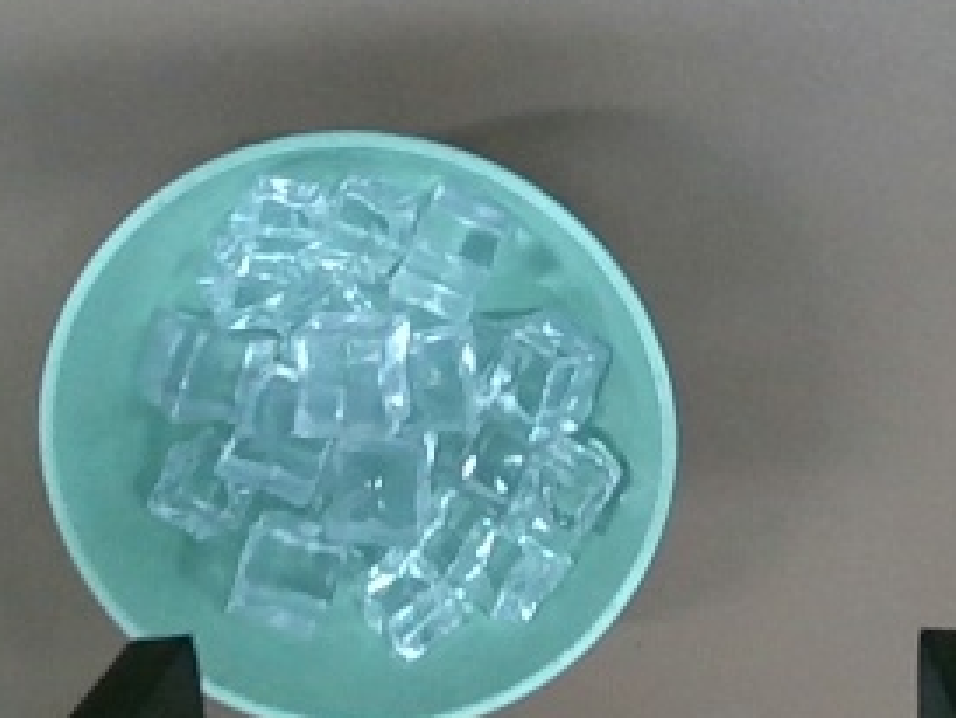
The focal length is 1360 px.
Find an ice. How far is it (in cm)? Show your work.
Position in the image: (285, 572)
Edges: (239, 562), (332, 593)
Span in pixels = sqrt((332 - 239)^2 + (593 - 562)^2) = 98 px
Actual span ≈ 2.3 cm
Distance from the camera = focal length * actual span / span in pixels = 1360 * 2.3 / 98 = 31.9 cm
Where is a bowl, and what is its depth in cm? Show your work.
Position in the image: (162, 583)
Edges: (40, 434), (674, 434)
Span in pixels = 674 - 40 = 634 px
Actual span ≈ 13.5 cm
Distance from the camera = focal length * actual span / span in pixels = 1360 * 13.5 / 634 = 29.0 cm
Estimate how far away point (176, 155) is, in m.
0.33
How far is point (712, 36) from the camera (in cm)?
32.3
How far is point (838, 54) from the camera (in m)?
0.32
